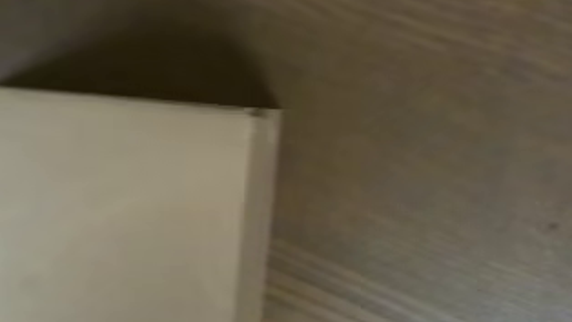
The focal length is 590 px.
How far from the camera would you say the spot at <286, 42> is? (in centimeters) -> It's about 34.8 centimeters away.
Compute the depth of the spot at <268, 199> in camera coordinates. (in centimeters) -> Somewhere near 34.8 centimeters.
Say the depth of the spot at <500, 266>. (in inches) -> About 13.5 inches from the camera.
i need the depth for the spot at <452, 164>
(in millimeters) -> Maybe 341 millimeters.
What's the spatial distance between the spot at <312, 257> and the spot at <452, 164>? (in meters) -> Roughly 0.097 meters in a straight line.
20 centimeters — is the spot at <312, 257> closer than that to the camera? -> nope
